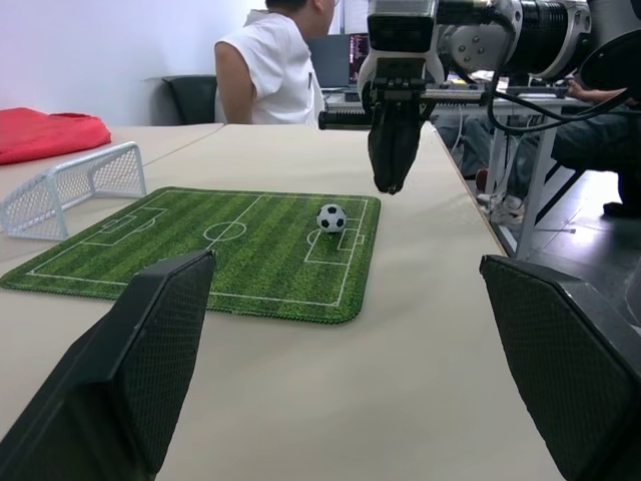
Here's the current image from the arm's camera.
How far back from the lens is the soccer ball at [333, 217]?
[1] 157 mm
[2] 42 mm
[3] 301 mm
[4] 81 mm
3
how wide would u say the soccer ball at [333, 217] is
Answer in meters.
0.022 m
